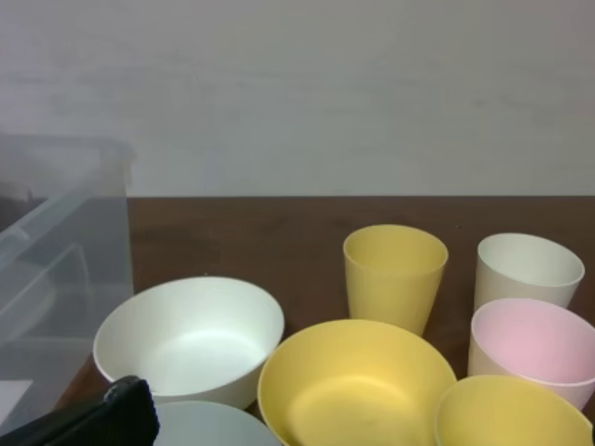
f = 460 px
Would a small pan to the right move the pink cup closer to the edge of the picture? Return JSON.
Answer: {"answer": "no"}
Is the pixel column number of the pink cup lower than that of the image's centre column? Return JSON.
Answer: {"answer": "no"}
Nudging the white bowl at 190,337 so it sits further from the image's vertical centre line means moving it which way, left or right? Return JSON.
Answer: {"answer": "left"}
